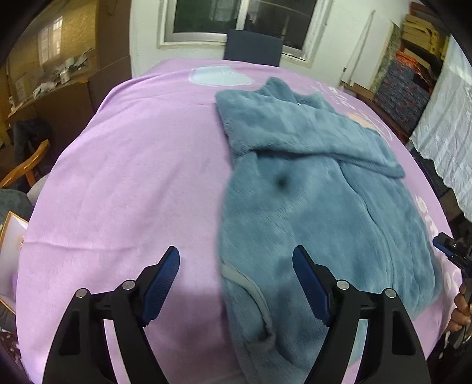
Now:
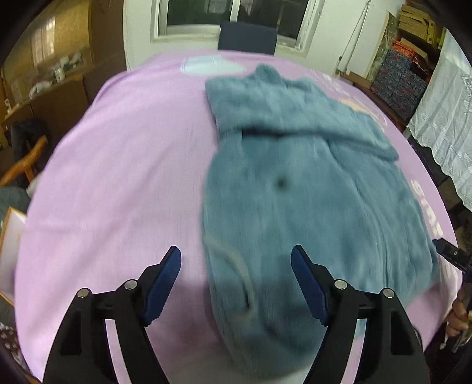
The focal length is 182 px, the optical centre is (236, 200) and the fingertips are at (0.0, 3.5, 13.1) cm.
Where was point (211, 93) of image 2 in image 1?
[223, 107]
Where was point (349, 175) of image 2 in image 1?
[360, 197]
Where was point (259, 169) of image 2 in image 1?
[274, 191]
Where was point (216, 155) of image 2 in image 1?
[230, 176]
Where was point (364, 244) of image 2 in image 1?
[375, 266]
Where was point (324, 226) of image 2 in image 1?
[338, 249]
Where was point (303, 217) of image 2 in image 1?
[317, 241]
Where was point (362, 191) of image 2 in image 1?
[372, 212]
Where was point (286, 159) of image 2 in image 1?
[300, 181]
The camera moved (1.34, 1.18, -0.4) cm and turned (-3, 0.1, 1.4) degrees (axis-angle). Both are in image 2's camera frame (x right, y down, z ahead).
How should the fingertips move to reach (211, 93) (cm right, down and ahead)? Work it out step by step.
Match in image 1: (223, 107)
Lens distortion: too large to triangulate
Depth by eye ~ 22.8 cm
Right of the camera ~ -3.6 cm
Down from the camera ~ -15.4 cm
From the fingertips = (right, down, depth) - fingertips = (-3.6, -15.4, 22.8) - (0.0, 3.5, 13.1) = (-3.6, -18.9, 9.7) cm
Would closing now pinch that exact spot? no
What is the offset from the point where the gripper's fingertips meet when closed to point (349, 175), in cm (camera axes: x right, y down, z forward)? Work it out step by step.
Match in image 1: (360, 197)
Lens distortion: too large to triangulate
Depth by eye ~ 18.8 cm
Right of the camera ~ 13.6 cm
Down from the camera ~ -3.0 cm
From the fingertips = (right, down, depth) - fingertips = (13.6, -3.0, 18.8) - (0.0, 3.5, 13.1) = (13.6, -6.5, 5.7) cm
Would closing now pinch that exact spot? no
